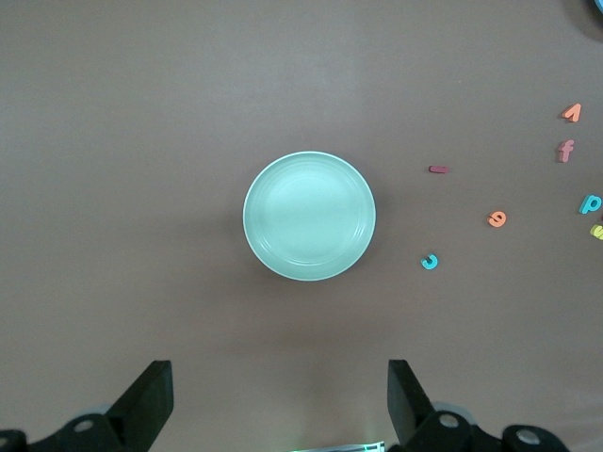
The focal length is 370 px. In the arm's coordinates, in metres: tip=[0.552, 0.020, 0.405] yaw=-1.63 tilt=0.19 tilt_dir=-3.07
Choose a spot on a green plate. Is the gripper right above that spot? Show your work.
Green plate: pixel (308, 209)
Going straight down, the gripper lands at: (290, 196)
Offset right in the image ≈ 0.027 m
Offset up in the image ≈ -0.020 m
Image right, in the arm's axes = (cos(yaw), sin(yaw)) = (cos(-1.63), sin(-1.63)) = (-0.059, -0.998)
Image up, in the arm's axes = (-sin(yaw), cos(yaw)) = (0.998, -0.059)
Move = offset right · image right + offset up · image up = 0.027 · (-0.059, -0.998) + (-0.020) · (0.998, -0.059) = (-0.022, -0.026) m
New position = tip + move = (0.552, 0.020) + (-0.022, -0.026) = (0.530, -0.006) m
Length of the move = √((-0.022)² + (-0.026)²) = 0.034 m
Lined up (within 0.02 m)? 0.034 ≥ 0.02, so no
